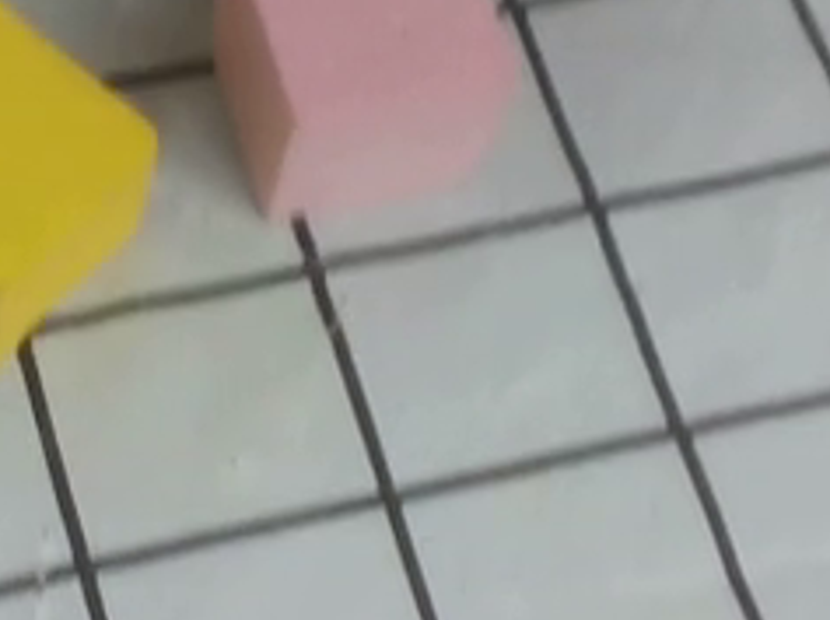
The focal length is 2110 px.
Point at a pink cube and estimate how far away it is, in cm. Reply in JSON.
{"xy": [372, 71], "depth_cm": 31.3}
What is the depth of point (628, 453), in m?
0.330
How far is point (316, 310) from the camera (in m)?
0.335
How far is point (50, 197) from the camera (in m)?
0.300
